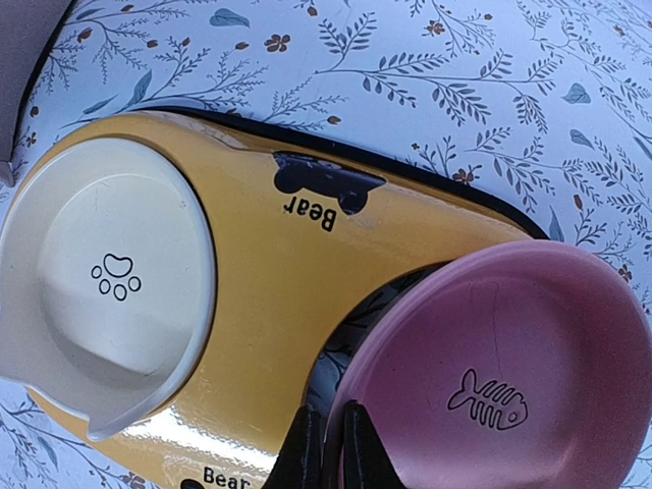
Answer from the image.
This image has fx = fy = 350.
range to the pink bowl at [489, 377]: 122 mm
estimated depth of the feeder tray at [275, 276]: 126 mm
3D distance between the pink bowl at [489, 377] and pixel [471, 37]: 215 mm
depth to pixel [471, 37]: 199 mm
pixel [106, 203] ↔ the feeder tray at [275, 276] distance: 101 mm
